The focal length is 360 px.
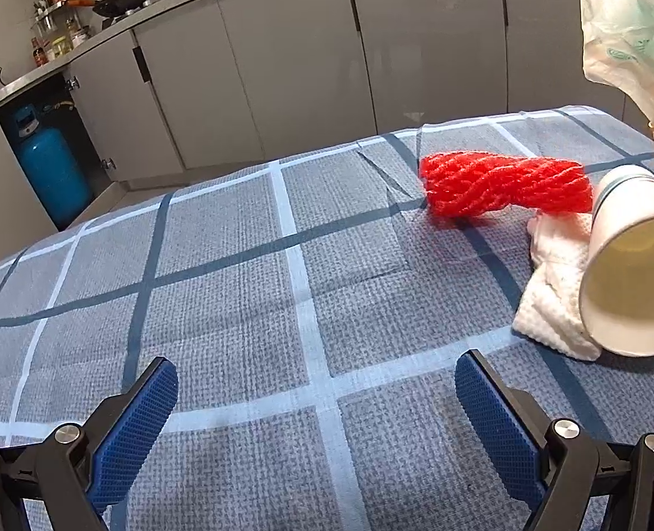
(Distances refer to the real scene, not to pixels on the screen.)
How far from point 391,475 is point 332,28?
1101mm

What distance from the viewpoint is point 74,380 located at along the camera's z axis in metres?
0.174

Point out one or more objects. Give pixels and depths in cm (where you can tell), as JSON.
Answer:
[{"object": "checked tablecloth", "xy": [230, 284], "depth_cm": 21.1}, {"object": "crumpled white tissue", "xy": [553, 295], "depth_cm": 14.2}, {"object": "red mesh net", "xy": [499, 188]}, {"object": "white paper cup", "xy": [651, 276]}, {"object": "blue gas cylinder", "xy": [50, 166], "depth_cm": 122.8}]

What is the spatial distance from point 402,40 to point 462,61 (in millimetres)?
182

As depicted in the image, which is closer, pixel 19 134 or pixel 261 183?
pixel 261 183

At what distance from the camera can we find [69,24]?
1.341m

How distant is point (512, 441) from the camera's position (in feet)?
0.241

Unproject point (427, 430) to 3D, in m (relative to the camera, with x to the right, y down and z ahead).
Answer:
(0.040, 0.065, 0.128)

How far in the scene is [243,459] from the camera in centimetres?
13.3

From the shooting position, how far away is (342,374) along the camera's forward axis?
6.05 inches

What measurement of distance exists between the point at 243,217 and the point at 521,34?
3.286 feet

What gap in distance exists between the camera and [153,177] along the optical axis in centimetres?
148.4

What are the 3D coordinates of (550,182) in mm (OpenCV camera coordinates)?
(124, -45, 170)

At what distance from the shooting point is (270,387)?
15.6 centimetres

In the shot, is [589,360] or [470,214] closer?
[589,360]

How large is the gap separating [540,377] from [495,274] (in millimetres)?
63

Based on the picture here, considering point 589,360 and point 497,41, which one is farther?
point 497,41

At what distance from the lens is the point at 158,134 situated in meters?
1.306
